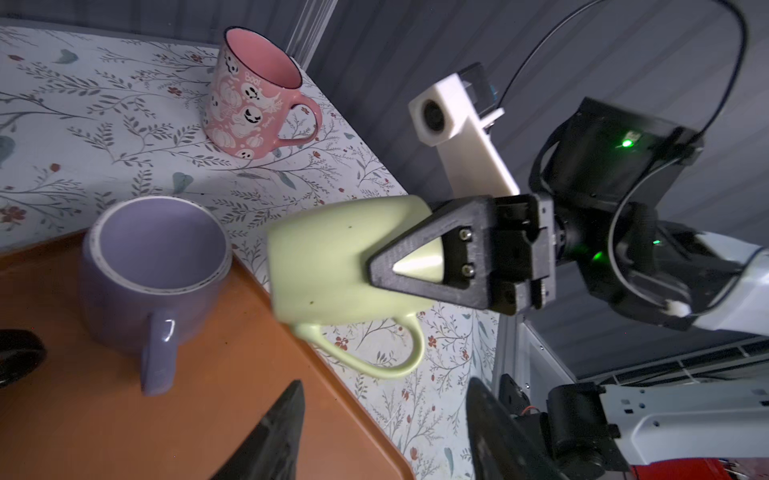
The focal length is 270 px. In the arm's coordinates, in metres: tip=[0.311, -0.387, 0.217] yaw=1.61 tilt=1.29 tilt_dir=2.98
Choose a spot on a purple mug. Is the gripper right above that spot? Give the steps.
Purple mug: pixel (156, 261)
Going straight down, the gripper lands at: (234, 463)
Gap right in the image: about -0.100 m
Gap up in the image: about 0.083 m
Image right, in the arm's axes = (cos(yaw), sin(yaw)) = (cos(1.61), sin(1.61)) = (-0.039, 0.999)
Image up, in the arm's axes = (-sin(yaw), cos(yaw)) = (-0.999, -0.039)
Move = gap right * image right + gap up * image up = -0.100 * (-0.039, 0.999) + 0.083 * (-0.999, -0.039) = (-0.079, -0.103) m
Goal = tip + move = (0.311, -0.387) + (-0.079, -0.103) = (0.232, -0.490) m
Length of the move = sqrt((-0.079)^2 + (-0.103)^2) = 0.130 m
Lined up (within 0.02 m)? 0.130 >= 0.02, so no
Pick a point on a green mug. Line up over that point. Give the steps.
Green mug: pixel (321, 242)
Going straight down, the gripper lands at: (234, 463)
Gap right in the image: about -0.023 m (measured in the arm's xy plane; from this camera angle, the point appears right of the landing spot)
Gap up in the image: about 0.076 m
Image right, in the arm's axes = (cos(yaw), sin(yaw)) = (cos(1.61), sin(1.61)) = (-0.039, 0.999)
Image up, in the arm's axes = (-sin(yaw), cos(yaw)) = (-0.999, -0.039)
Move = gap right * image right + gap up * image up = -0.023 * (-0.039, 0.999) + 0.076 * (-0.999, -0.039) = (-0.075, -0.026) m
Goal = tip + move = (0.311, -0.387) + (-0.075, -0.026) = (0.236, -0.413) m
Length of the move = sqrt((-0.075)^2 + (-0.026)^2) = 0.079 m
Lined up already (within 0.02 m)? 0.079 >= 0.02, so no
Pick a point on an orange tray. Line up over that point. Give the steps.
Orange tray: pixel (81, 427)
Going straight down, the gripper lands at: (234, 463)
Gap right in the image: about -0.099 m
Gap up in the image: about 0.012 m
Image right, in the arm's axes = (cos(yaw), sin(yaw)) = (cos(1.61), sin(1.61)) = (-0.039, 0.999)
Image up, in the arm's axes = (-sin(yaw), cos(yaw)) = (-0.999, -0.039)
Move = gap right * image right + gap up * image up = -0.099 * (-0.039, 0.999) + 0.012 * (-0.999, -0.039) = (-0.008, -0.099) m
Goal = tip + move = (0.311, -0.387) + (-0.008, -0.099) = (0.303, -0.486) m
Length of the move = sqrt((-0.008)^2 + (-0.099)^2) = 0.099 m
Lined up already (within 0.02 m)? 0.099 >= 0.02, so no
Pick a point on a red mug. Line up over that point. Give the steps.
Red mug: pixel (257, 77)
Going straight down, the gripper lands at: (234, 463)
Gap right in the image: about -0.111 m (measured in the arm's xy plane; from this camera angle, the point appears right of the landing spot)
Gap up in the image: about 0.286 m
Image right, in the arm's axes = (cos(yaw), sin(yaw)) = (cos(1.61), sin(1.61)) = (-0.039, 0.999)
Image up, in the arm's axes = (-sin(yaw), cos(yaw)) = (-0.999, -0.039)
Move = gap right * image right + gap up * image up = -0.111 * (-0.039, 0.999) + 0.286 * (-0.999, -0.039) = (-0.281, -0.122) m
Goal = tip + move = (0.311, -0.387) + (-0.281, -0.122) = (0.030, -0.509) m
Length of the move = sqrt((-0.281)^2 + (-0.122)^2) = 0.306 m
Lined up already (within 0.02 m)? 0.306 >= 0.02, so no
